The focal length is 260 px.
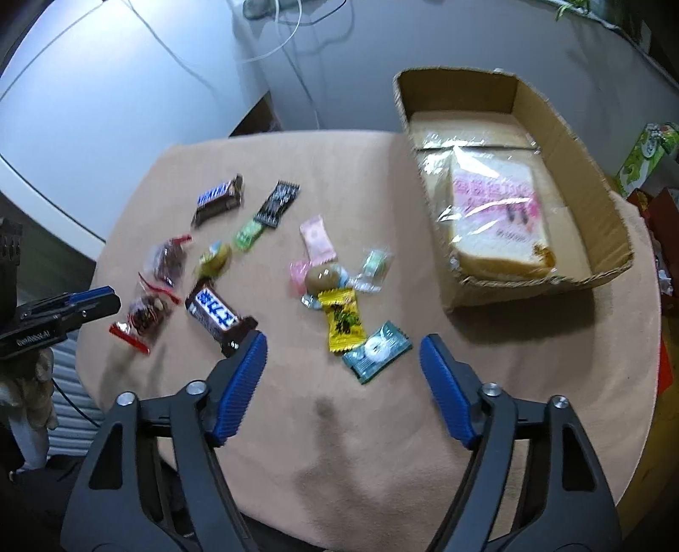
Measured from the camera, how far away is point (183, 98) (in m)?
0.404

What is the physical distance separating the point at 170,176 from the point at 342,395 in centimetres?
40.8

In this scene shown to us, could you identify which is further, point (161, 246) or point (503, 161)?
point (161, 246)

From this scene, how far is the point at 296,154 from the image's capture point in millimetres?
286

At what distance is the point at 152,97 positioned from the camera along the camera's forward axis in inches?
13.14

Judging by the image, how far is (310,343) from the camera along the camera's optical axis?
7.69 inches

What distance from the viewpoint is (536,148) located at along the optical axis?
8.42 inches

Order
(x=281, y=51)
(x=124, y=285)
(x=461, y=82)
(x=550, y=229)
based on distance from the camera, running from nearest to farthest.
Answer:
(x=550, y=229) < (x=461, y=82) < (x=124, y=285) < (x=281, y=51)

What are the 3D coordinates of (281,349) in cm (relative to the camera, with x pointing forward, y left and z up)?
(19.8, 4.8, -6.5)

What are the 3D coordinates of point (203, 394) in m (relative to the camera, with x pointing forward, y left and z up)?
(0.067, 0.043, -0.039)

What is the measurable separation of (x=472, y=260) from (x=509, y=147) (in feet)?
0.581

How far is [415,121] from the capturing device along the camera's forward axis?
26.4cm

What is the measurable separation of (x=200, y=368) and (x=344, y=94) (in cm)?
71.8

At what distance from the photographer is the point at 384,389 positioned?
17.0cm

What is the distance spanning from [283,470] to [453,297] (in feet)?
0.592

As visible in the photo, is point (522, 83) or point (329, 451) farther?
point (522, 83)

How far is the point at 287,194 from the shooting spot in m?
0.254

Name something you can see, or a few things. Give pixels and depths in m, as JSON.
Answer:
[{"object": "blue-labelled chocolate bar", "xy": [220, 319], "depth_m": 0.199}]
